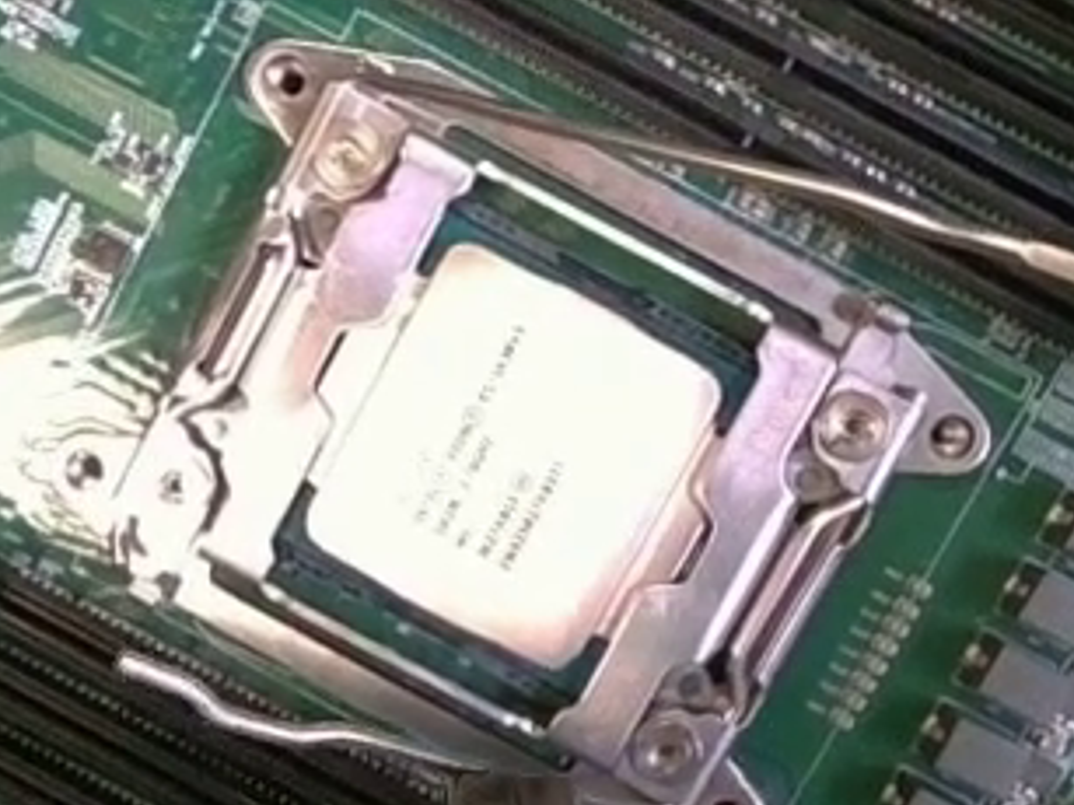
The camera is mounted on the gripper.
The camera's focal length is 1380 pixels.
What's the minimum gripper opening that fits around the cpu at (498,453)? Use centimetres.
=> around 3.7 centimetres
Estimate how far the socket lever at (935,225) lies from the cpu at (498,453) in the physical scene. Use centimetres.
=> around 5.9 centimetres
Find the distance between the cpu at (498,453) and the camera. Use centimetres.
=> around 16.5 centimetres
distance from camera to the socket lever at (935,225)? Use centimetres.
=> around 16.5 centimetres
